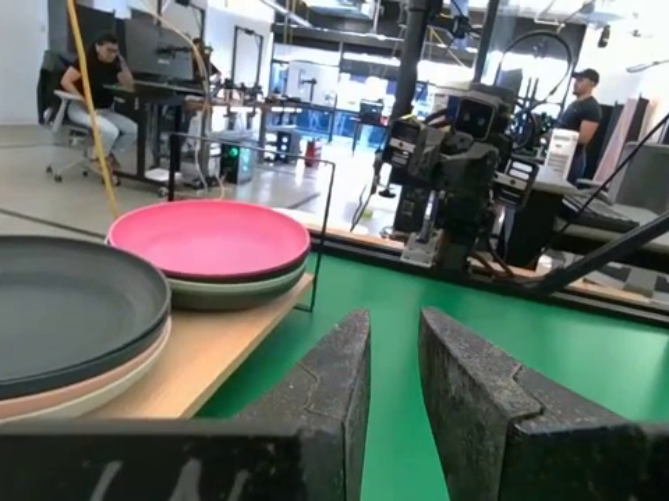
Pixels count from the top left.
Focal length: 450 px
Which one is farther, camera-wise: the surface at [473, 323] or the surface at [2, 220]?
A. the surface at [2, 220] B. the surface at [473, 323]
A.

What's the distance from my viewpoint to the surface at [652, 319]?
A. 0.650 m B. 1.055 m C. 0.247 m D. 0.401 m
A.

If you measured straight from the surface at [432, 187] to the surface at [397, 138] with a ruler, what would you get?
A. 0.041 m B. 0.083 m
B.

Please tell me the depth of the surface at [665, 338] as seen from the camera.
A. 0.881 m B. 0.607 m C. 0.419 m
B.

